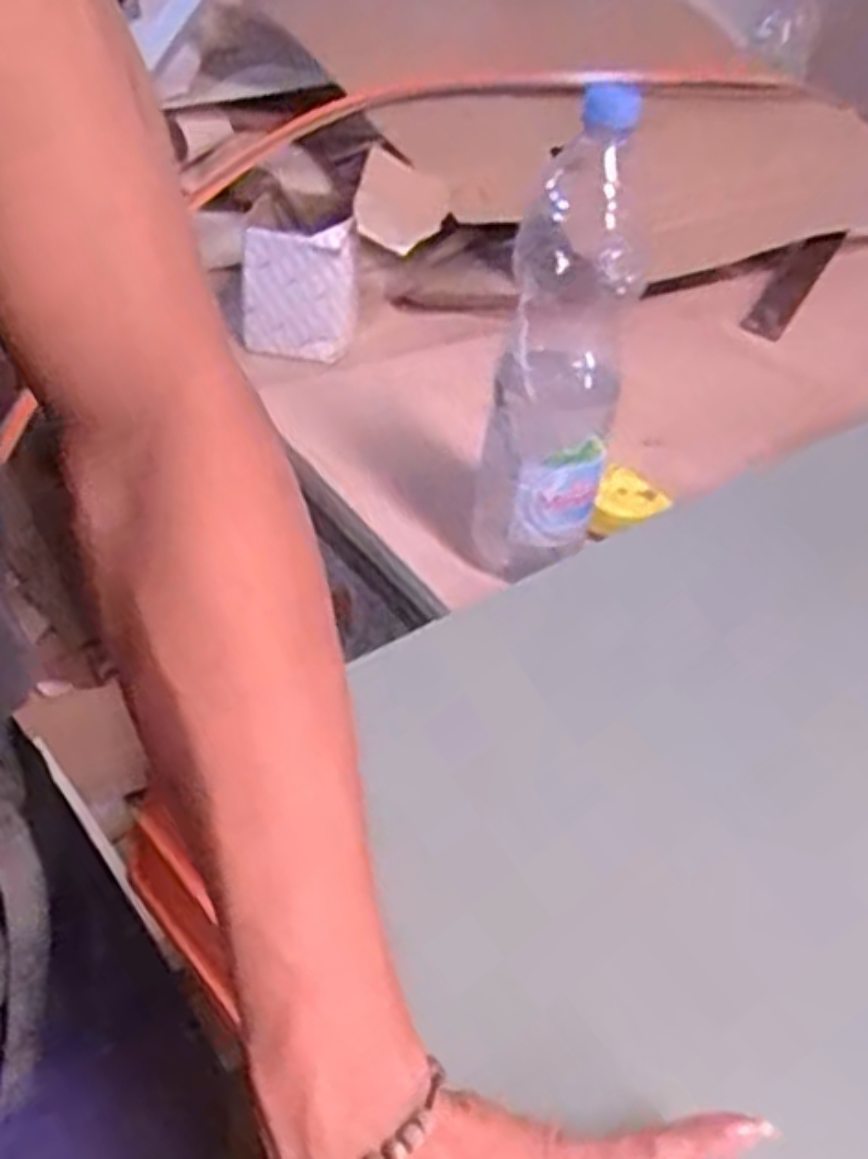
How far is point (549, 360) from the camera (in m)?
0.710
